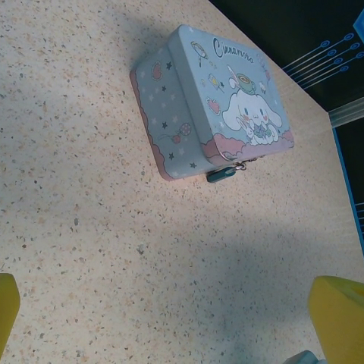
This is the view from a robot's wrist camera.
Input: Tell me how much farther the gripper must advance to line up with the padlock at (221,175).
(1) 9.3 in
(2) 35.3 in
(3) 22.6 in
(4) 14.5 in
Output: (1)
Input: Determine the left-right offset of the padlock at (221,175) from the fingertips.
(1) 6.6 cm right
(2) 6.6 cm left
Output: (1)
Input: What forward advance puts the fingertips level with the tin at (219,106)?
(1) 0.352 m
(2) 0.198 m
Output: (2)
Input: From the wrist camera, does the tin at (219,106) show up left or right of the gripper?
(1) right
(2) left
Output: (1)
